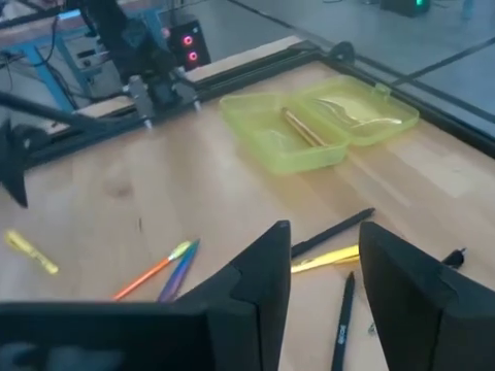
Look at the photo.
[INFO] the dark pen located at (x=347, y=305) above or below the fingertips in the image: below
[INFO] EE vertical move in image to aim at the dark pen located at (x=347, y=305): down
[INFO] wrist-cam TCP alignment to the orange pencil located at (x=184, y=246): left by 15.1 centimetres and down by 17.4 centimetres
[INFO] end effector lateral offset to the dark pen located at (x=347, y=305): right by 4.6 centimetres
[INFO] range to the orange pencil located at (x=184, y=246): 43.6 centimetres
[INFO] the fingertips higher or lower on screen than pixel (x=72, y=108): lower
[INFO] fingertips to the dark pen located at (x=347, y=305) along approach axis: 18.8 centimetres
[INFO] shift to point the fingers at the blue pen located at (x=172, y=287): left by 15.1 centimetres and down by 19.5 centimetres
